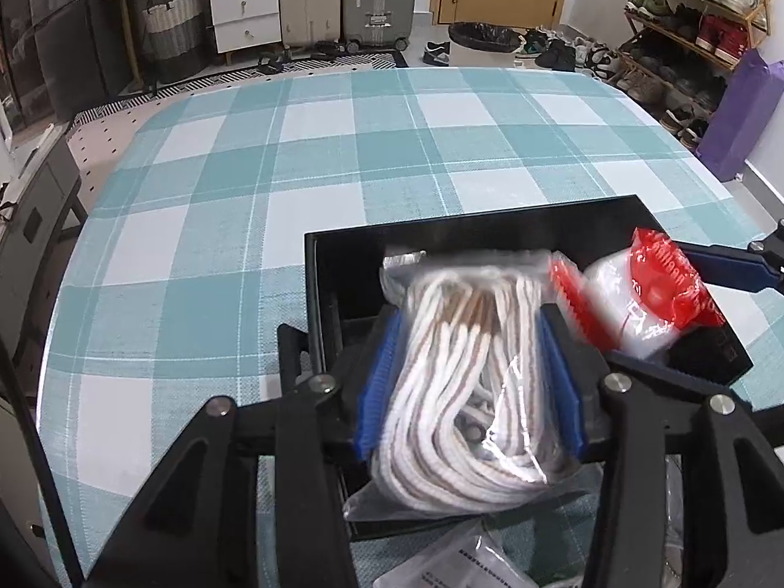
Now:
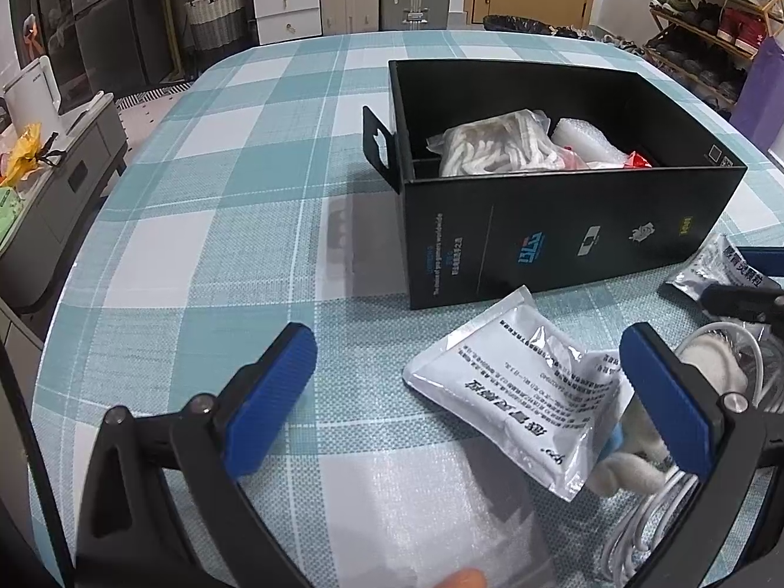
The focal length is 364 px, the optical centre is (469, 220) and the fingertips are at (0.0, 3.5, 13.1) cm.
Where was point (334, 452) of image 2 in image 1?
out of view
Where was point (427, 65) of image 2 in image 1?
[361, 233]
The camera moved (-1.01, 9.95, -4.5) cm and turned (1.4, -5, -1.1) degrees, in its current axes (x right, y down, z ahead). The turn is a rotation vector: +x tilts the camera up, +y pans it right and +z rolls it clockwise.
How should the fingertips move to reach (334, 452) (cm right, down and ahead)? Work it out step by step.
Match in image 1: out of view, so can't triangulate
Depth by eye ≈ 11.1 cm
Right of the camera ≈ -5.2 cm
Down from the camera ≈ 8.9 cm
Offset = (right, down, depth) − fingertips = (-5.2, 8.9, 11.1) − (0.0, 3.5, 13.1) = (-5.2, 5.4, -2.0) cm
Between the fingers? no
